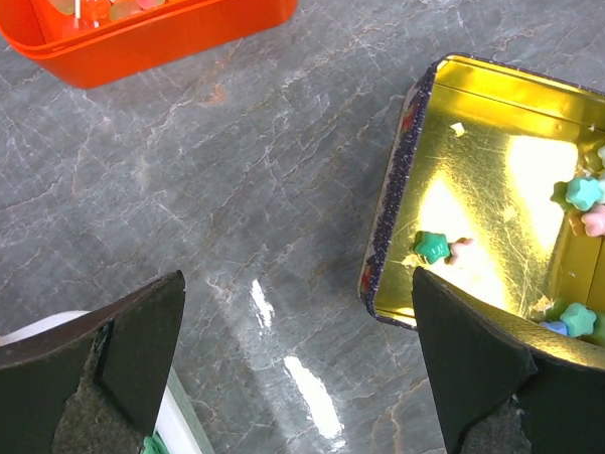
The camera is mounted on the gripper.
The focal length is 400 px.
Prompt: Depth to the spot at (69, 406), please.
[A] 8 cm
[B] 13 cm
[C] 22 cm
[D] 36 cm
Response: A

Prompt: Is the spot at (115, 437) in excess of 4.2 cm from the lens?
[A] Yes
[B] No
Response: A

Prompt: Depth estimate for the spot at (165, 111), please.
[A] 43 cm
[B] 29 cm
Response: B

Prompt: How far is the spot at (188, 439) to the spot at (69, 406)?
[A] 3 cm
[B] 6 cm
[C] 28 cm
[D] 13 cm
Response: D

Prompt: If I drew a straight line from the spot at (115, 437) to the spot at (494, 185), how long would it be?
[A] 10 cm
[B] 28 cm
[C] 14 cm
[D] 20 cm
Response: B

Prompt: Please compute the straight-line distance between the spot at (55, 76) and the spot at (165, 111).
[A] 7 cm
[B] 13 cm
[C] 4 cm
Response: A

